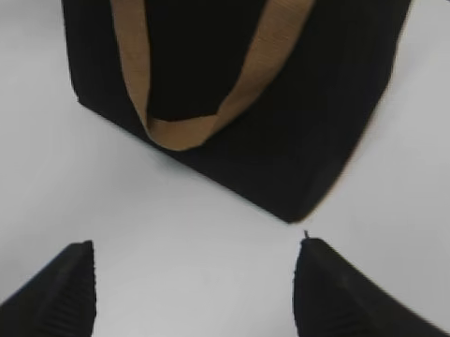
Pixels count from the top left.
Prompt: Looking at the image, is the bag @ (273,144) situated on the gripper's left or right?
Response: Right.

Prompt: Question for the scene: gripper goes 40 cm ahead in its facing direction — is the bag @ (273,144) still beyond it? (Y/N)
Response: N.

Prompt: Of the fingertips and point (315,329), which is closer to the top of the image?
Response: The fingertips.

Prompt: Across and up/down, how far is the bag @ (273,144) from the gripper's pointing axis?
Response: 6.1 cm right; 3.9 cm down.

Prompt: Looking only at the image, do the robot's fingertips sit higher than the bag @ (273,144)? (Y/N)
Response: N.

